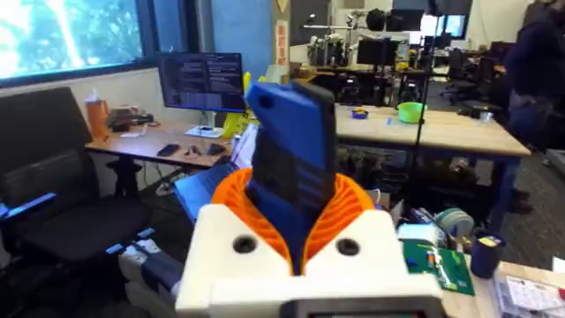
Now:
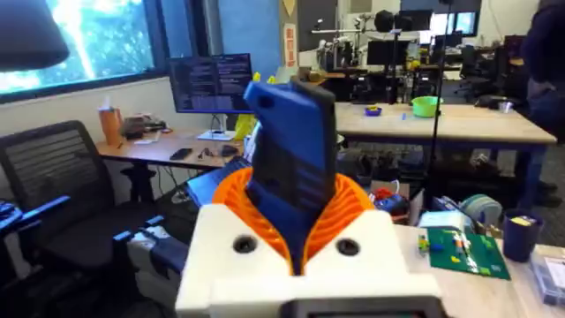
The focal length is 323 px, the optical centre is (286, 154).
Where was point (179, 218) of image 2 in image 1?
[163, 210]
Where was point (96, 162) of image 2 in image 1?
[81, 154]
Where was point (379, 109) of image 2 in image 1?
[365, 113]
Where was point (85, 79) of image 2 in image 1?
[71, 67]
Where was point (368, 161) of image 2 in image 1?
[352, 161]
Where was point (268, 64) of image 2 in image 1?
[259, 63]
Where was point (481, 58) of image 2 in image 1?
[467, 62]
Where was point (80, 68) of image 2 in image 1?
[67, 57]
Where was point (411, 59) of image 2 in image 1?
[400, 60]
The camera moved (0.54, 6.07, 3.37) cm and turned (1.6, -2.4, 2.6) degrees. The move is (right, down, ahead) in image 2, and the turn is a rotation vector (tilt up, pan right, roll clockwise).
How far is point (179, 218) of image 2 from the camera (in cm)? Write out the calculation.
Same point in image 1: (163, 210)
Lens distortion: small
Corrected for the turn = (163, 210) rotated by (-1.6, 2.4, -2.6) degrees = (180, 224)
Shift in y = 224 - 218 = 6 px, too small to triangulate
Depth ≈ 277.3 cm
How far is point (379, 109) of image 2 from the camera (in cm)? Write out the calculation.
Same point in image 1: (365, 113)
Lens distortion: small
Corrected for the turn = (365, 113) rotated by (-1.6, 2.4, -2.6) degrees = (377, 118)
Shift in y = 118 - 109 = 9 px, too small to triangulate
Depth ≈ 254.8 cm
